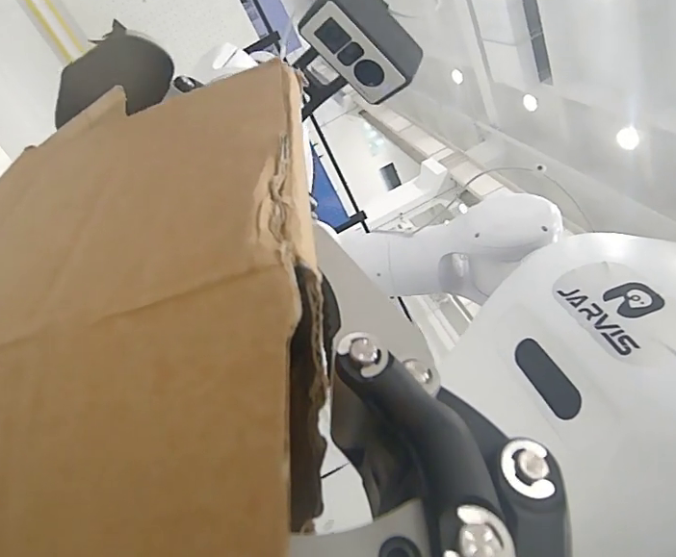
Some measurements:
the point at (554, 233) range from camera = 509 mm.
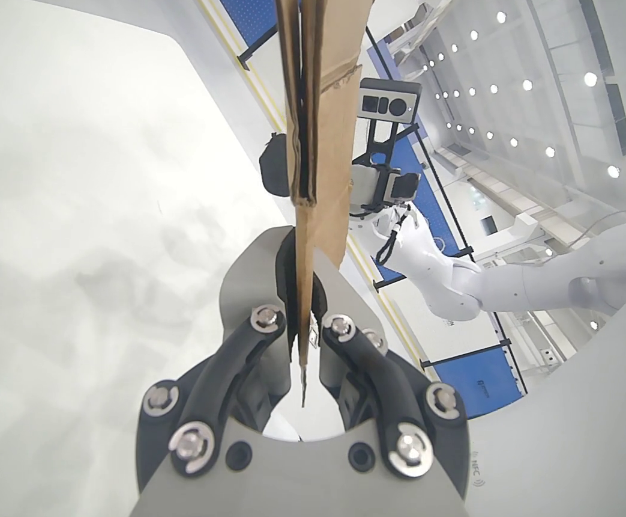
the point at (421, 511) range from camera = 51 mm.
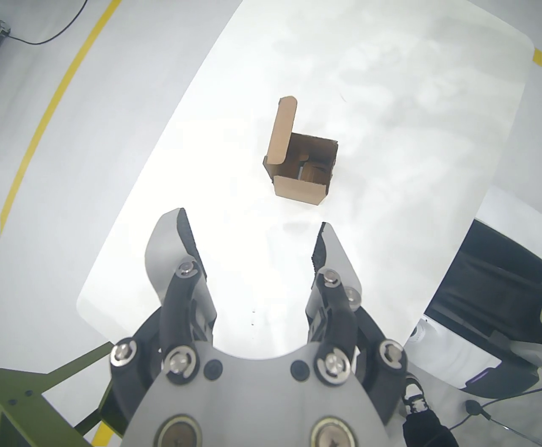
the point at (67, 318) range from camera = 1122 mm.
